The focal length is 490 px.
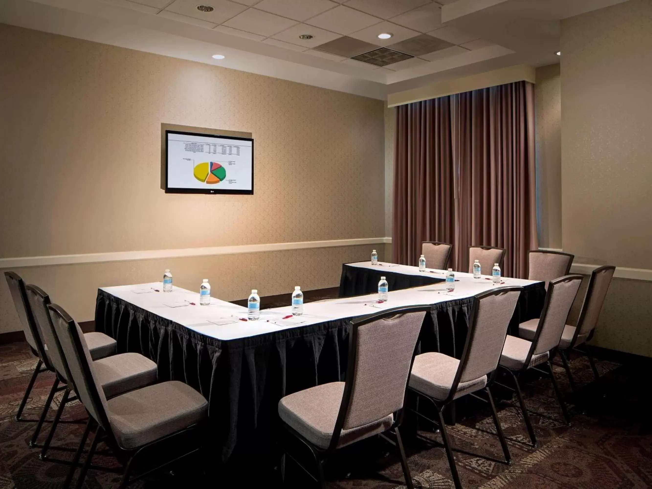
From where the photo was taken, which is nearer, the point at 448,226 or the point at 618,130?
the point at 618,130

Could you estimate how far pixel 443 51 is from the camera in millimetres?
6093

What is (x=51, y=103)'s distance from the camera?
5.00m

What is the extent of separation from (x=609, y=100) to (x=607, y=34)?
0.58m

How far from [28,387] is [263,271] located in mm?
3616

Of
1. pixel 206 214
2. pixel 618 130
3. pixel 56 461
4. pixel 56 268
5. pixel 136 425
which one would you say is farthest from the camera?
pixel 206 214

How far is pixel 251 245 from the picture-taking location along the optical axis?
21.6ft

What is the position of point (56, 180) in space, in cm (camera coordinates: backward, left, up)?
(-506, 278, 66)

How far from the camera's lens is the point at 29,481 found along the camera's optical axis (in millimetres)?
2425

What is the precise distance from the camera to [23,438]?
9.46 ft

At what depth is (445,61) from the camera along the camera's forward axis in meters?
6.41

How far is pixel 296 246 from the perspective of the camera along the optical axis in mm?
7068

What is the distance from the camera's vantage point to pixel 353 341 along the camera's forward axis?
72.7 inches

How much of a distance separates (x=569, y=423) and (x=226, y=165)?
477cm

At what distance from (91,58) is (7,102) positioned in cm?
95

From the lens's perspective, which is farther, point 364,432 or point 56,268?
point 56,268

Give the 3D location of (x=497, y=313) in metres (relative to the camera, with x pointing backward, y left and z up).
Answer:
(-2.41, -0.86, -0.34)

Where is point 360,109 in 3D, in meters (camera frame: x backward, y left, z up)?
(-7.78, -0.55, 2.16)

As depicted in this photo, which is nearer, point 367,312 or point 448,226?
point 367,312

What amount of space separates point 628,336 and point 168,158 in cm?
510

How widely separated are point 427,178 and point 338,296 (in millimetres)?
2244

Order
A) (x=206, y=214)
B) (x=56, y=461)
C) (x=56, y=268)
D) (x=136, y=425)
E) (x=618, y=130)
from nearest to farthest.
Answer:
(x=136, y=425) → (x=56, y=461) → (x=618, y=130) → (x=56, y=268) → (x=206, y=214)

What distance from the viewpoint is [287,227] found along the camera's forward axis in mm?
6979
